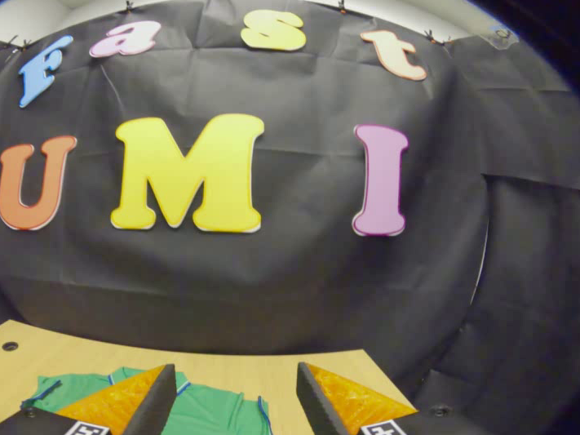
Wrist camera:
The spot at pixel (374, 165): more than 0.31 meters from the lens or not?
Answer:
Yep
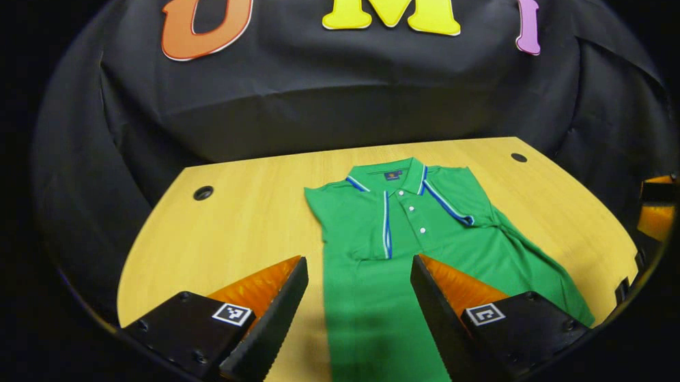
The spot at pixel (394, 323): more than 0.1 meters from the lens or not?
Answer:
Yep
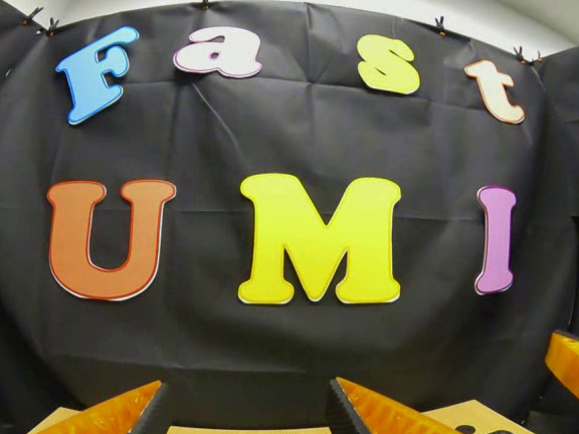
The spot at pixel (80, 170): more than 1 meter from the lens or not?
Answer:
Nope
